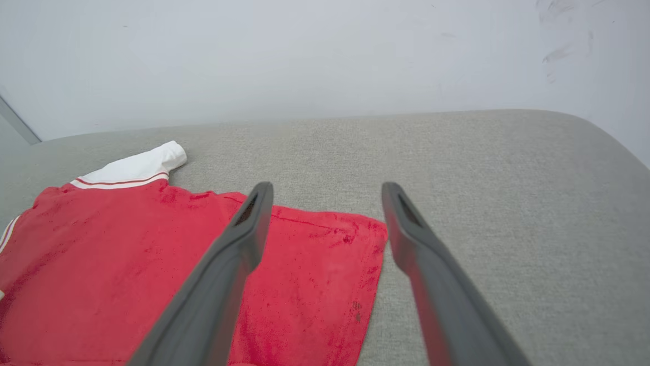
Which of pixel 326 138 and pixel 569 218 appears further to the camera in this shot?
pixel 326 138

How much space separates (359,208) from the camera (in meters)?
0.28

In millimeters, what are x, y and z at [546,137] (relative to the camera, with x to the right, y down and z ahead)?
(286, -59, 344)

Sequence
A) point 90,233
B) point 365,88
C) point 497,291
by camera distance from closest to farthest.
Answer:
point 497,291 → point 90,233 → point 365,88

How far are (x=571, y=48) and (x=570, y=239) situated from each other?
463 millimetres

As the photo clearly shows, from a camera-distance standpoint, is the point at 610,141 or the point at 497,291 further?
the point at 610,141

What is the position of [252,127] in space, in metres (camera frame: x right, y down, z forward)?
(-0.122, -0.094, 0.454)

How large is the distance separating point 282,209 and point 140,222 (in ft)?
0.53

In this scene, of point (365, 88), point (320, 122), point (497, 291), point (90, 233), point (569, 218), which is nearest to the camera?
point (497, 291)

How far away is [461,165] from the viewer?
313mm

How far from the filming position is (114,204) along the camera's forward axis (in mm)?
327

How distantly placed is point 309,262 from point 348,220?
0.174 feet

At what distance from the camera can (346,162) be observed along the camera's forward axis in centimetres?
33.7

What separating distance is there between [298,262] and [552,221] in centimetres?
23.4

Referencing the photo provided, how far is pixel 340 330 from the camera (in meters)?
0.20

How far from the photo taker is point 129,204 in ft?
1.06

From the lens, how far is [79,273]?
0.26 metres

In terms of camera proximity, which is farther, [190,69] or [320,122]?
[190,69]

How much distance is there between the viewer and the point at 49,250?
0.927 ft

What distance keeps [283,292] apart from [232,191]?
0.480ft

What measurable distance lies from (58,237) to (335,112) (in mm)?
518

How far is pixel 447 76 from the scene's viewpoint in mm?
544

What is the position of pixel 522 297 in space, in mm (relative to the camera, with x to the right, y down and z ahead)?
(147, 85, 201)
